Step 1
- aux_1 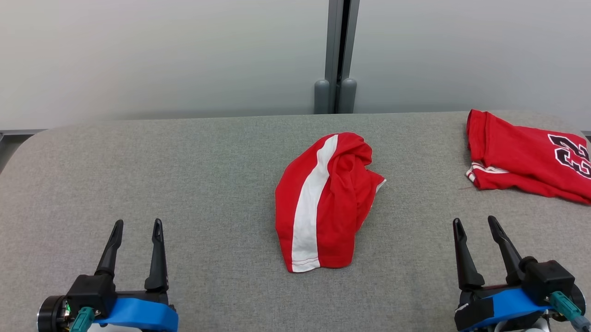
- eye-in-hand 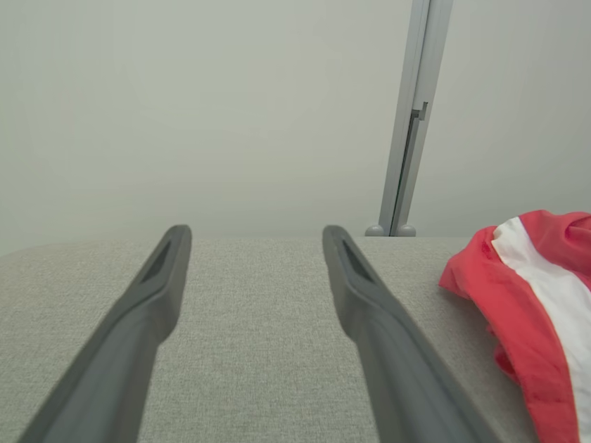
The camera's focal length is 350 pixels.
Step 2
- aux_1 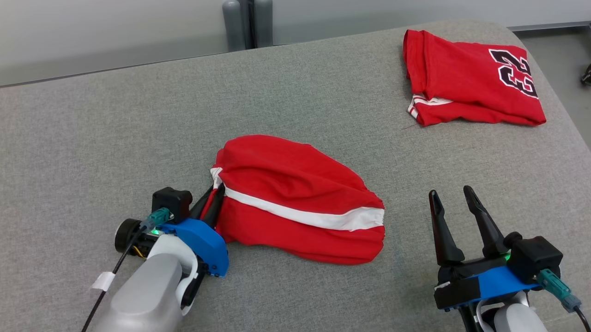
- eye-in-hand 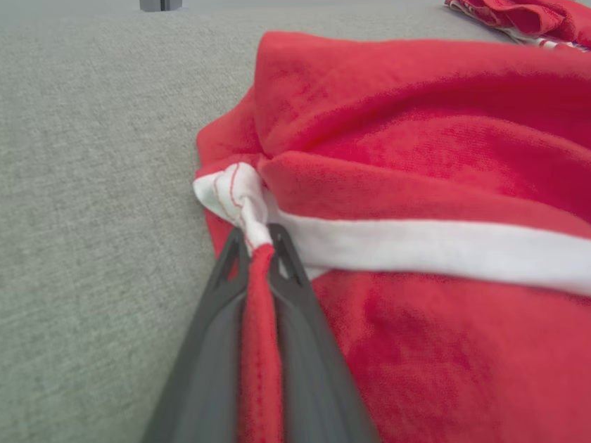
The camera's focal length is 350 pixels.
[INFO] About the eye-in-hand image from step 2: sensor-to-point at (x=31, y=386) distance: 0.08 m
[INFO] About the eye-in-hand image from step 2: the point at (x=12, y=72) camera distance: 0.14 m
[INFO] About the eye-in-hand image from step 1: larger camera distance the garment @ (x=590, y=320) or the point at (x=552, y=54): the point at (x=552, y=54)
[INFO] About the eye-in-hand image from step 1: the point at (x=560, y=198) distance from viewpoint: 0.77 m
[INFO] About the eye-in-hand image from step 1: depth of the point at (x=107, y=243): 0.45 m
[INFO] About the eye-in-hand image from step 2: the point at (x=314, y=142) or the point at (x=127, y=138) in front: the point at (x=314, y=142)
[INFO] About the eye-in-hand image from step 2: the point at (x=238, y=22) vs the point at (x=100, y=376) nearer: the point at (x=100, y=376)
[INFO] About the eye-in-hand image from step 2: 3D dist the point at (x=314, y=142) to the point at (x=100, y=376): 0.08 m
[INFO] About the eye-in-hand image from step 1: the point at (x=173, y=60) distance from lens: 0.60 m
